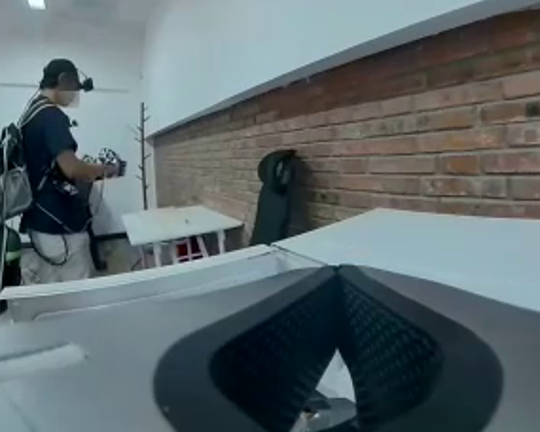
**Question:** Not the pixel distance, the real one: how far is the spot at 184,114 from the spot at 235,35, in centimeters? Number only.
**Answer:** 97

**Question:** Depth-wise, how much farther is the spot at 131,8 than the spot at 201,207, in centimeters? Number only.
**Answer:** 87

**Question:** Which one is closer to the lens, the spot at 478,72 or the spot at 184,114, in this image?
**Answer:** spot at 478,72

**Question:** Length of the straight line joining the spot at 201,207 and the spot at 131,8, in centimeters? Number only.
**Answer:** 312

